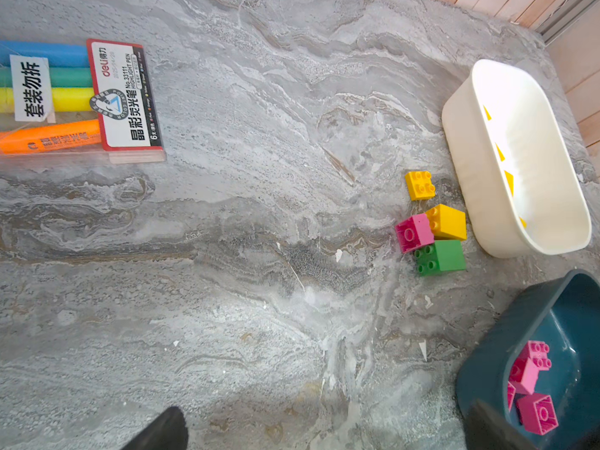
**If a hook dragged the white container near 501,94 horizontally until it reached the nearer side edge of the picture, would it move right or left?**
Right.

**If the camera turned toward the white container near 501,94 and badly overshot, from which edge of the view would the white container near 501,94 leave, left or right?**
Left.

